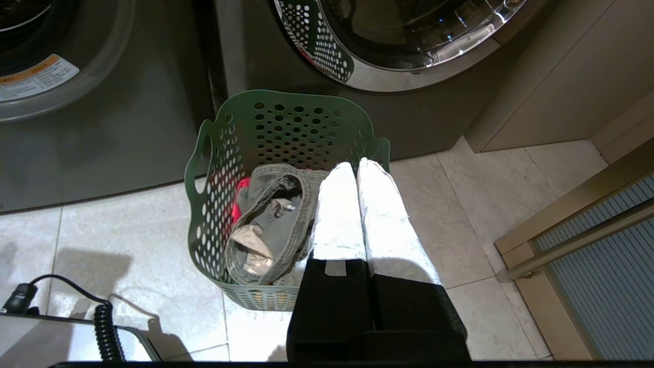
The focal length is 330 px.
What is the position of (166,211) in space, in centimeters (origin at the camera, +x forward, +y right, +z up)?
(79.8, -38.9, -6.7)

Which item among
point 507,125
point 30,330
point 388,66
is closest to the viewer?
point 30,330

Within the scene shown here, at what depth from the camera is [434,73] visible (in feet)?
2.256

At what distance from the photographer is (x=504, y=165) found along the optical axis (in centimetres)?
105.8

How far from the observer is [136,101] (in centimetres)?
60.7

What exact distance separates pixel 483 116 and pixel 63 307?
3.710 feet

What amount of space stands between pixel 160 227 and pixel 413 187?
2.217ft

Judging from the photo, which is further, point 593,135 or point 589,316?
point 593,135

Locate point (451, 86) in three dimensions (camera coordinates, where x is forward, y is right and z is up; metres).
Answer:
(0.774, 0.287, 0.228)

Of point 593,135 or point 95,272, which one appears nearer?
point 95,272

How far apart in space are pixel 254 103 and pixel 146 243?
40.8cm

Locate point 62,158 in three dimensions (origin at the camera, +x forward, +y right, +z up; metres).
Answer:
(0.651, -0.523, 0.051)

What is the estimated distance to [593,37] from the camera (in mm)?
734

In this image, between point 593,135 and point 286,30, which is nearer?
point 286,30

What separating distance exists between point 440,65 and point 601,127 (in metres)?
0.832

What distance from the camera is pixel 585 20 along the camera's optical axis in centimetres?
69.4

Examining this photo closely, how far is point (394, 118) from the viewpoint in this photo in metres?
0.814

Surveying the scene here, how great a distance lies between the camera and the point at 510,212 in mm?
975

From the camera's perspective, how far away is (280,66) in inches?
23.97

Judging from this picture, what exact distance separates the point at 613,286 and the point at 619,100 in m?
0.669

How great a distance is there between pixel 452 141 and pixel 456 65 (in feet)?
1.145

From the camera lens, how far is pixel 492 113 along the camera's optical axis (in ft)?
3.131

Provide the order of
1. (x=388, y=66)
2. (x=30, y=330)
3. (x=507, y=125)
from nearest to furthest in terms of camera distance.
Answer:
(x=30, y=330), (x=388, y=66), (x=507, y=125)
